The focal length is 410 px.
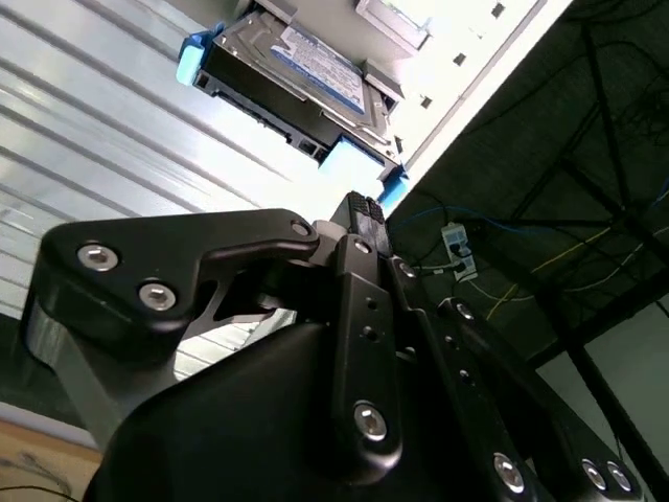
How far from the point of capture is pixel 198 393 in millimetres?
64

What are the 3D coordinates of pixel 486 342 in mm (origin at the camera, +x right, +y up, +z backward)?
(41, -25, -110)

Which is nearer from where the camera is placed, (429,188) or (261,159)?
(261,159)

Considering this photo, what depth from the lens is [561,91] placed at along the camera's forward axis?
3.641 feet

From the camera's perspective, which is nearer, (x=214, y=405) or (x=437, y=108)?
(x=214, y=405)

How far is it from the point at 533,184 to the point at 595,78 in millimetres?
325

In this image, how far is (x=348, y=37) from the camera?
301mm

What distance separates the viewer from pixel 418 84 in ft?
1.058

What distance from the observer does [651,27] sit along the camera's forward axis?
1027mm

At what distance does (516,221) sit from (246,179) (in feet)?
3.475

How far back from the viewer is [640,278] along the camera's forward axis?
1.455 meters

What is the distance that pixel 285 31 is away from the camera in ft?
0.827

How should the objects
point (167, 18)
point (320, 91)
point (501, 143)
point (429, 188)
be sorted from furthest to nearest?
point (429, 188)
point (501, 143)
point (167, 18)
point (320, 91)

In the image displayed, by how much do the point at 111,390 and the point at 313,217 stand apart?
0.338m

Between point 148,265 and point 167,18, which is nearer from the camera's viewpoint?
point 148,265

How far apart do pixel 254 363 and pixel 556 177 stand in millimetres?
1370

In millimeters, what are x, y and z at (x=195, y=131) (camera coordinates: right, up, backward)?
(-117, 101, -352)

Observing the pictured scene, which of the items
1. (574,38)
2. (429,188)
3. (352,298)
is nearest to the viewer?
(352,298)

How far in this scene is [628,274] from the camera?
143.7 cm

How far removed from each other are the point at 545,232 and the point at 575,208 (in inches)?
4.58

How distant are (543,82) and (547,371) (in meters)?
1.128

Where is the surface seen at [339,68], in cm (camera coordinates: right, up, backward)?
(0.4, 11.6, -26.5)

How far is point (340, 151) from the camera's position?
0.635ft
